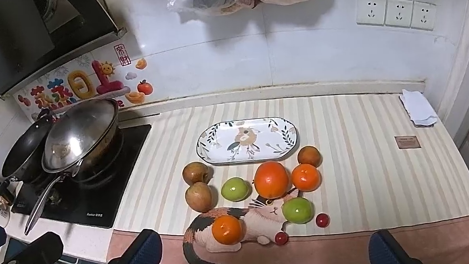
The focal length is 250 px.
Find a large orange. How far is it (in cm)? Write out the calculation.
Pixel: (272, 179)
Opposite edges: (269, 161), (274, 199)
Size in the image = sqrt((274 - 269)^2 + (199 - 161)^2) = 38 px
Real size ≈ 8.3 cm
Distance from the camera = focal length * real size / size in the image = 250 * 8.3 / 38 = 54.6 cm
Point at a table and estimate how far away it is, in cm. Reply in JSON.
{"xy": [449, 168], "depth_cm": 54.6}
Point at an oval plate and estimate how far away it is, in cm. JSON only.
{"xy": [222, 138], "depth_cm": 70.2}
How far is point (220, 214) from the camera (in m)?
0.554
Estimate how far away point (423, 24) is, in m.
0.563
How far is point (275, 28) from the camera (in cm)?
62.8
